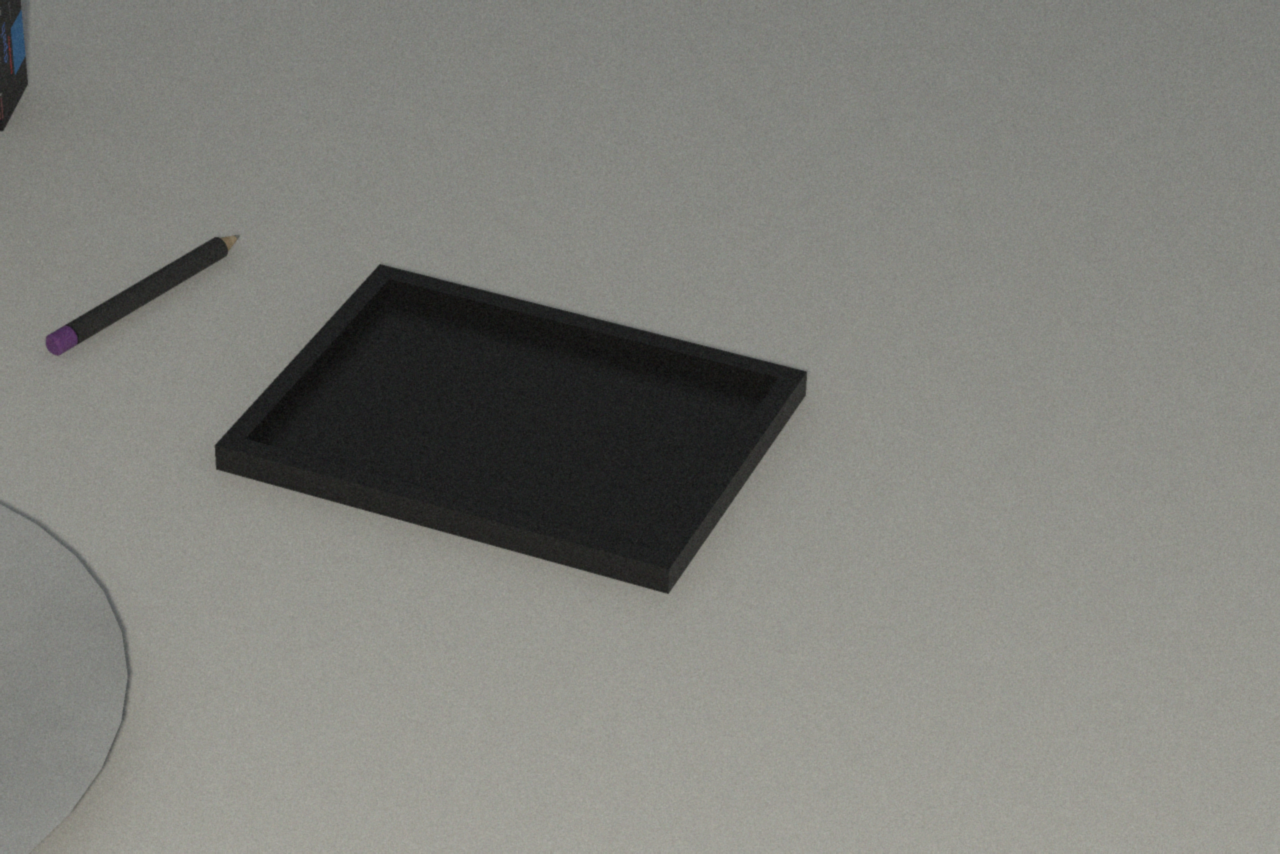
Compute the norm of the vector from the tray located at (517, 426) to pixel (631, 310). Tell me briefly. Looks like 0.09 m.
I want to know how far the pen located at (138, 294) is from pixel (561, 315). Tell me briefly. My estimate is 0.15 m.
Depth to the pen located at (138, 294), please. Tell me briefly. Approximately 1.31 m.
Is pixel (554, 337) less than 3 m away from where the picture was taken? Yes.
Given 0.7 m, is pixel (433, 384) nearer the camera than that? No.
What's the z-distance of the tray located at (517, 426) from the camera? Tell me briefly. 1.25 m or so.
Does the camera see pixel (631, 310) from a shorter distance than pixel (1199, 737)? No.
